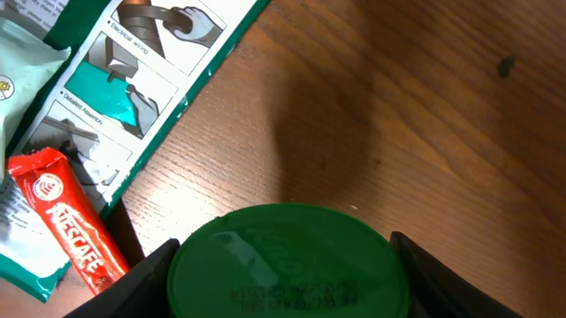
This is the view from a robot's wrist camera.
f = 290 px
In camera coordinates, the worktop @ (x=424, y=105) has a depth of 194 mm.
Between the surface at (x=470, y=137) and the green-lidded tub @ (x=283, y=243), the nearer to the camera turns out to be the green-lidded tub @ (x=283, y=243).
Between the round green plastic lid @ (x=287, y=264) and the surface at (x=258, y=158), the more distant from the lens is the surface at (x=258, y=158).
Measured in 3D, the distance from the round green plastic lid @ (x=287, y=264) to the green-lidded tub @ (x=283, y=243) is 6 mm.
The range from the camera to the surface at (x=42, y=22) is 159 mm.
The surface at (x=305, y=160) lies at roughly 194 mm from the camera.
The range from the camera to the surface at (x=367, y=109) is 192 mm.
